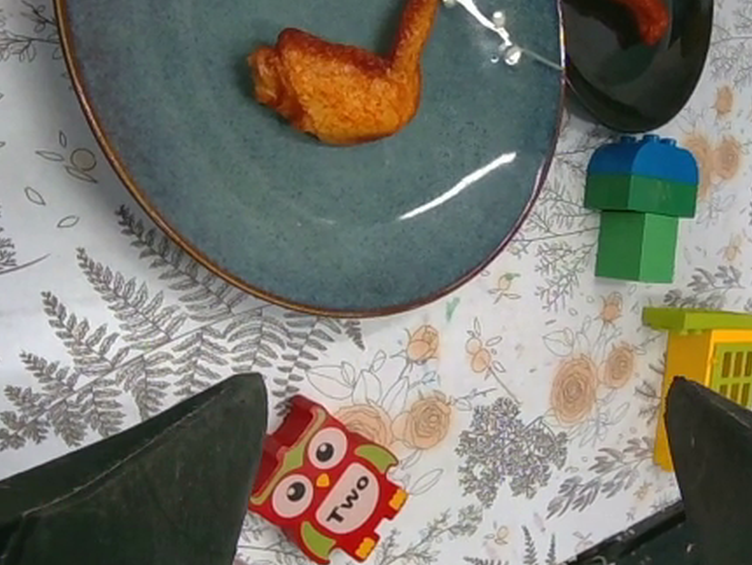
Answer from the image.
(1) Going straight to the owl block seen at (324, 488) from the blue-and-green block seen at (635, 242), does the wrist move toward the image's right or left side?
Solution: Left
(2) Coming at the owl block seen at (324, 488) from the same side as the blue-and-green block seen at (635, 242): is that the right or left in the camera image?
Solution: Right
